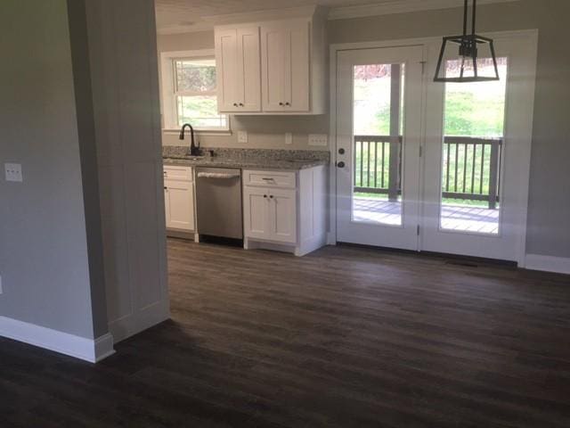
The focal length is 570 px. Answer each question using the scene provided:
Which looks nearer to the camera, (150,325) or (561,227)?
(150,325)

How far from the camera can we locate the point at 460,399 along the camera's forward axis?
113 inches

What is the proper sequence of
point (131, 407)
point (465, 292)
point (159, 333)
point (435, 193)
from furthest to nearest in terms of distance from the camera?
point (435, 193) > point (465, 292) > point (159, 333) > point (131, 407)

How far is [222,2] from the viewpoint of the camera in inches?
208

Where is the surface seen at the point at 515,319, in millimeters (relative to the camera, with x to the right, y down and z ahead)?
(1592, 730, 3953)

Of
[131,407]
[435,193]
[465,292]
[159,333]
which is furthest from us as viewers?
[435,193]

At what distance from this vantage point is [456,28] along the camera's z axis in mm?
5211

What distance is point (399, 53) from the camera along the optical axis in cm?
548

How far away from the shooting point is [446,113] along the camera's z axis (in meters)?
5.38

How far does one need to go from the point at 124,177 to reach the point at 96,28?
88 cm

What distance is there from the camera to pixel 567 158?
4891mm

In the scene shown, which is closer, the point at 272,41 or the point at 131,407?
the point at 131,407

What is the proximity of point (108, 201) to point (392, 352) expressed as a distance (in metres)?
1.93

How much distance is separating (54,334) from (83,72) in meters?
1.58

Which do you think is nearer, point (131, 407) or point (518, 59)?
point (131, 407)

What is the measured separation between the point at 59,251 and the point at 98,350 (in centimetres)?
63

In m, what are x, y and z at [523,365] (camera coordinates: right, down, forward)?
(1.36, 0.86, 3.26)

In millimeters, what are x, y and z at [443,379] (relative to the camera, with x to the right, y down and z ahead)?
(855, 894, 3092)

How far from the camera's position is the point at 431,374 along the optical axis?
124 inches

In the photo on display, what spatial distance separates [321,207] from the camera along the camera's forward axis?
239 inches

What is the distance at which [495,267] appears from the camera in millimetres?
5262

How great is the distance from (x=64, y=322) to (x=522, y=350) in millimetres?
2762

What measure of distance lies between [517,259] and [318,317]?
2.27m
